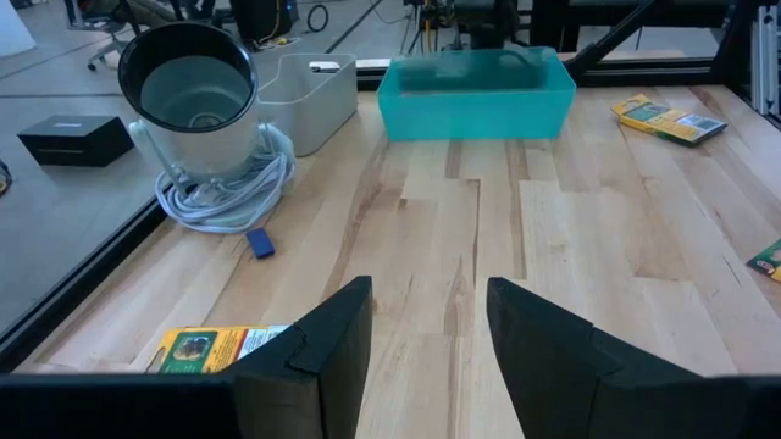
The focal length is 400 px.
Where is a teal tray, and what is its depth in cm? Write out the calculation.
Location: (470, 104)
Edge pixels: (378, 94), (574, 92)
Size in the image = sqrt((574 - 378)^2 + (94 - 92)^2) = 196 px
Physical size ≈ 24.7 cm
Distance = focal length * physical size / size in the image = 400 * 24.7 / 196 = 50.4 cm
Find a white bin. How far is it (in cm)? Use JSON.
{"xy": [308, 99], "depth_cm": 52.0}
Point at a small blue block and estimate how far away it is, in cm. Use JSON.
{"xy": [259, 239], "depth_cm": 40.2}
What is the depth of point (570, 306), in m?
0.314
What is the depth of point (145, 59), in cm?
35.5
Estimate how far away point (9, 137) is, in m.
2.670
